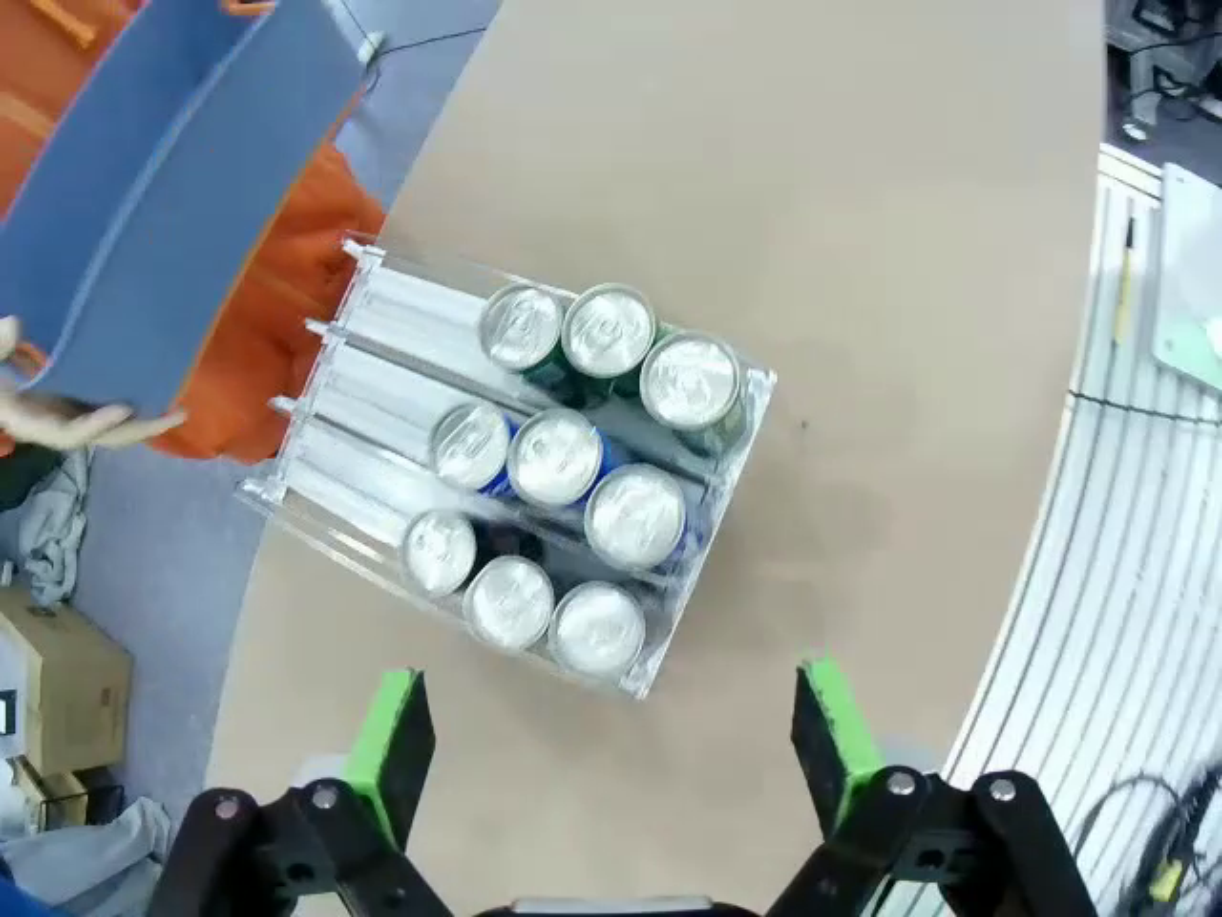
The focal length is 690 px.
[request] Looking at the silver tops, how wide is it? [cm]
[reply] 5.1 cm
